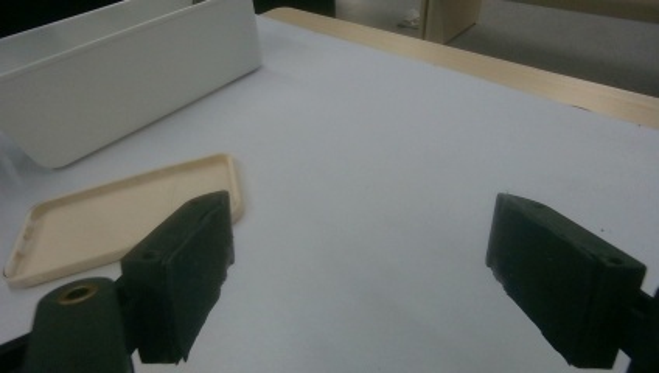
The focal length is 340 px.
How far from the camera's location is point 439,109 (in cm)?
33.2

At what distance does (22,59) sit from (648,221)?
54.3 cm

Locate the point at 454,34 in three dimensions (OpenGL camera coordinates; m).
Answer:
(0.734, 0.887, -1.949)

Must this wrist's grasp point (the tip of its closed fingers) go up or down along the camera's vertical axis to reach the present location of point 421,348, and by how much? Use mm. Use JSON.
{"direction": "down", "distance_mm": 79}

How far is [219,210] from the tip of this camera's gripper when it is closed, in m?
0.04

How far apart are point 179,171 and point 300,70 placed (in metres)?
0.20

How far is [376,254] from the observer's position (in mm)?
224

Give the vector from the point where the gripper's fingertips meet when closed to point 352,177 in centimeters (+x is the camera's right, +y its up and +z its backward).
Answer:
(1.0, 1.6, -16.5)

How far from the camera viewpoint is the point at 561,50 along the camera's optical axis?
1737mm

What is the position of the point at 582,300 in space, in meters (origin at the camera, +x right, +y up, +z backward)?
(0.051, -0.023, -0.067)

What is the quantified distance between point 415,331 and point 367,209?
93 millimetres

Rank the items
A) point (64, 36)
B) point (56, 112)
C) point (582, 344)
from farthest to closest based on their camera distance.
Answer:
1. point (64, 36)
2. point (56, 112)
3. point (582, 344)

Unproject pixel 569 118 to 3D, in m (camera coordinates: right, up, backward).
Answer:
(0.219, 0.062, -0.303)

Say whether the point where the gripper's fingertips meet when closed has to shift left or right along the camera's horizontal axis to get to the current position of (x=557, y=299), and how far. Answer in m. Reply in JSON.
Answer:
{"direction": "right", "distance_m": 0.041}

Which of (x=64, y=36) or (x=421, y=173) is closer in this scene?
(x=421, y=173)

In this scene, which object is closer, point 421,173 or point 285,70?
point 421,173

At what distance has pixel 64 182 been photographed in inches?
11.99

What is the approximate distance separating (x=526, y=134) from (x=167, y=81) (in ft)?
1.15

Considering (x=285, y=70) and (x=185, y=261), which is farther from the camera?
(x=285, y=70)

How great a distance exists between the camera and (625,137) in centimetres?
27.9

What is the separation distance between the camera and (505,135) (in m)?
0.29

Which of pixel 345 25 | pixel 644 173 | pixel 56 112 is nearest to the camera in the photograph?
pixel 644 173

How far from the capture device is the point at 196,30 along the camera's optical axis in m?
0.34

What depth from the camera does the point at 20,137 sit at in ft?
0.93

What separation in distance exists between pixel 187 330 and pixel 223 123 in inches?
12.00

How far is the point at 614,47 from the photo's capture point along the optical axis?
1704mm

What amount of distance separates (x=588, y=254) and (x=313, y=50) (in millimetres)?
435
